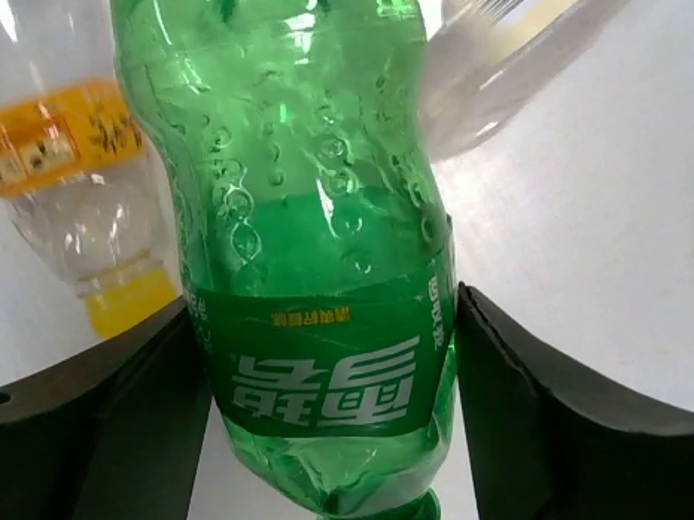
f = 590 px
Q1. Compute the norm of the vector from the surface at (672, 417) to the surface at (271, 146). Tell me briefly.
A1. Close to 7.0 cm.

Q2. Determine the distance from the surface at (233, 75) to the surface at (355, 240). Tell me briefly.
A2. roughly 3.4 cm

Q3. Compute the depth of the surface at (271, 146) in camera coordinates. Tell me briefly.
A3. 9.7 cm or so.

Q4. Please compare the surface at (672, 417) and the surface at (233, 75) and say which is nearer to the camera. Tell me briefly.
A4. The surface at (672, 417), I think.

